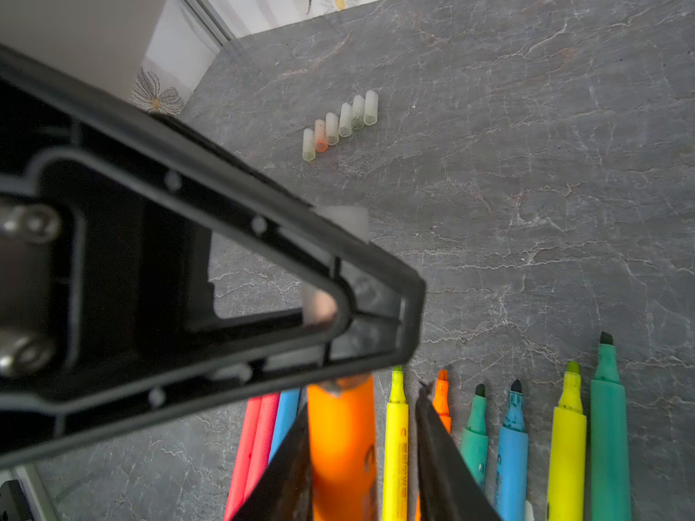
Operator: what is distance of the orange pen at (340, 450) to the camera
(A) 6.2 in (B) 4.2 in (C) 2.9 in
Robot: (C) 2.9 in
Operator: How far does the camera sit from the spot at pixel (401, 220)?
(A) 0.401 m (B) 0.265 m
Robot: (B) 0.265 m
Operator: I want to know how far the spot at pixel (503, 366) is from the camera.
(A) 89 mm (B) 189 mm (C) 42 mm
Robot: (B) 189 mm
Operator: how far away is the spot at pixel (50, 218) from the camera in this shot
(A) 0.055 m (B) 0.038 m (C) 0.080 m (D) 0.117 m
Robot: (A) 0.055 m
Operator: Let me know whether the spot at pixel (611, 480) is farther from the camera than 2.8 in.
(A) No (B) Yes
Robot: (B) Yes
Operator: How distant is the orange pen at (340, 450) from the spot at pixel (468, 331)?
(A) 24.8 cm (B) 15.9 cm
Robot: (B) 15.9 cm
